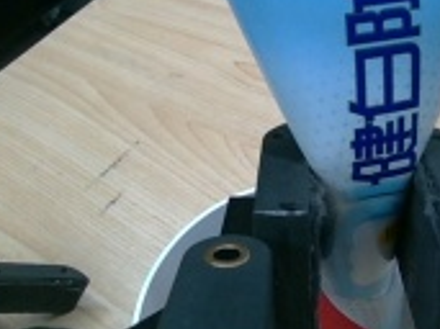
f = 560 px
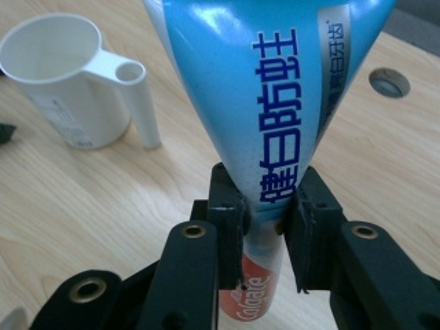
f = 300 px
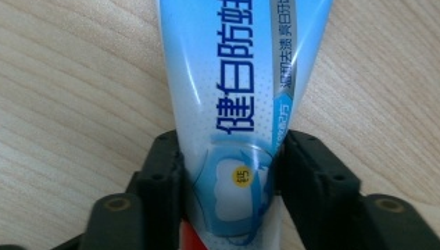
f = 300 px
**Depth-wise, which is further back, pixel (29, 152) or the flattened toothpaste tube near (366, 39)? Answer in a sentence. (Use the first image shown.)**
Pixel (29, 152), it's more distant.

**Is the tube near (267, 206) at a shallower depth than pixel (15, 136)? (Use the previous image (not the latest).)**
Yes.

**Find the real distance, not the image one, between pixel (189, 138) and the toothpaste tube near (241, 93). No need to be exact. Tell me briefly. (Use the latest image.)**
Somewhere around 2cm.

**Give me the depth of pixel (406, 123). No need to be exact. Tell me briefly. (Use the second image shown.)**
Approximately 32cm.

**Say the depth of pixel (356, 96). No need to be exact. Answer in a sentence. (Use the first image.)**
I'd estimate 7cm.

